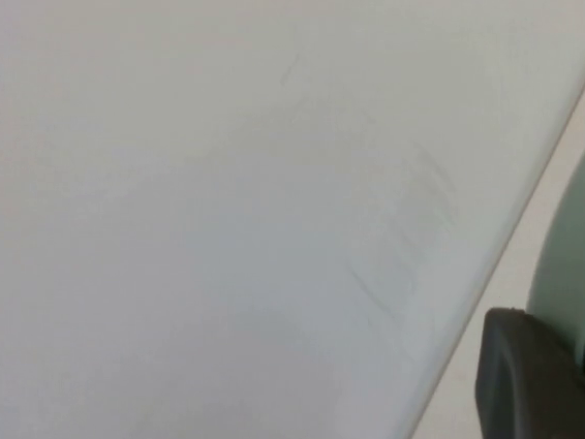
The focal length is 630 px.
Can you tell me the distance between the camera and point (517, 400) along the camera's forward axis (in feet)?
0.269

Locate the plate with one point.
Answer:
[581,236]

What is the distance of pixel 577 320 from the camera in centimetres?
10.2

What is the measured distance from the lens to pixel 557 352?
0.308 ft

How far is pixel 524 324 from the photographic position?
10.4cm

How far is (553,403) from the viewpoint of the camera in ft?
0.260

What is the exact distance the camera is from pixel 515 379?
8.7 cm
